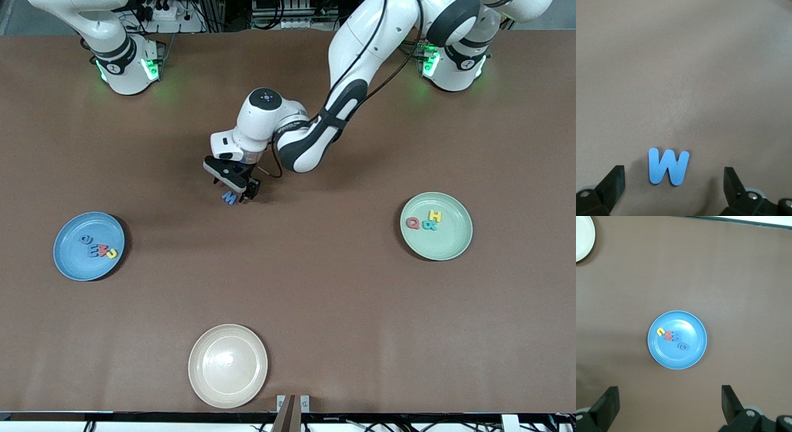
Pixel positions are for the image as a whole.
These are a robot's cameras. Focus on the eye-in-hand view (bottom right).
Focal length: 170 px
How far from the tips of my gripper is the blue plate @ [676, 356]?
approx 17.3 inches
